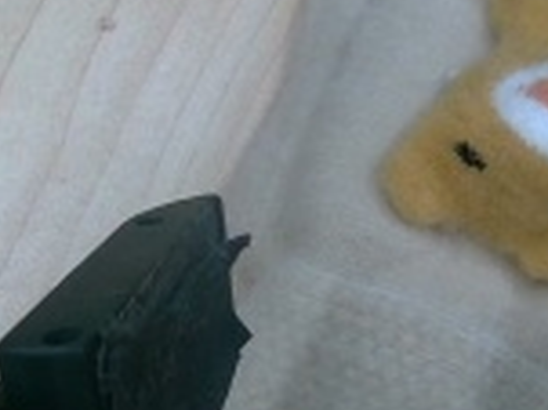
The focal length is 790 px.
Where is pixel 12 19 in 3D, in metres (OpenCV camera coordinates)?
(-0.058, -0.042, 0.202)

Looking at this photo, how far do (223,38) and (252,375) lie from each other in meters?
0.098

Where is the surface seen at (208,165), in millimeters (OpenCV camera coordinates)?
(-14, -9, 186)

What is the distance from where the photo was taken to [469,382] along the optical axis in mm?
123

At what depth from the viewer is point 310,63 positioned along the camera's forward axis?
19.5 centimetres

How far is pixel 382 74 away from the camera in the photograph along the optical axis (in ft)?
0.529

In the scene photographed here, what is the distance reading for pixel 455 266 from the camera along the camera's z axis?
0.428ft

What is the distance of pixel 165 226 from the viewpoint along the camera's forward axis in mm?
99

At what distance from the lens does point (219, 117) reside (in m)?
0.191

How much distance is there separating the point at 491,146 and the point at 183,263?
0.061m

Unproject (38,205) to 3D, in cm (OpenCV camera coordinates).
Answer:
(-4.9, 0.0, 18.3)

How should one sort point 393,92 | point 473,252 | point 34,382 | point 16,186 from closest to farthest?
point 34,382
point 473,252
point 393,92
point 16,186

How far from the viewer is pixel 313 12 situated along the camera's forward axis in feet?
0.660

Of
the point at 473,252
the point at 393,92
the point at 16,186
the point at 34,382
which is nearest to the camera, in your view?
the point at 34,382

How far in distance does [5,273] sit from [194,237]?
9.4cm

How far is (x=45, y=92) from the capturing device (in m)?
0.194

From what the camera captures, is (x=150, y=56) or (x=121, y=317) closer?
(x=121, y=317)

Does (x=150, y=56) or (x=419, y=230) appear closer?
(x=419, y=230)

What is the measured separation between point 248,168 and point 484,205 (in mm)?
69

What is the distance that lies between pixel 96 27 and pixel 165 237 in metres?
0.118

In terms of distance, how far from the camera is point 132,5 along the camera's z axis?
0.667 ft
